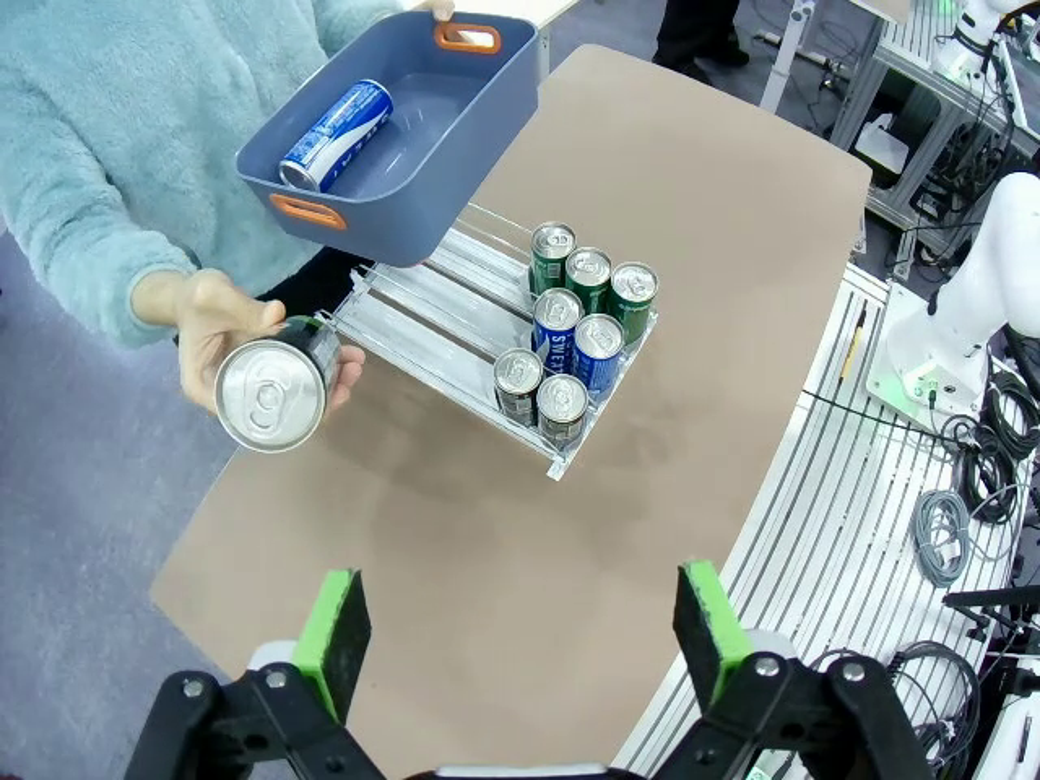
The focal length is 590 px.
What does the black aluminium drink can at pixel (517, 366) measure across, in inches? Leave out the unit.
1.7
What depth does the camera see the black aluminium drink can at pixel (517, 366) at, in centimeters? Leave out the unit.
60.2
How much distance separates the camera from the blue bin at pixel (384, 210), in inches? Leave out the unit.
17.3
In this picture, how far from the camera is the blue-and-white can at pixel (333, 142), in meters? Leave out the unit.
0.514
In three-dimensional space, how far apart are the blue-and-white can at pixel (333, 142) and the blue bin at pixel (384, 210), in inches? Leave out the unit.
5.7
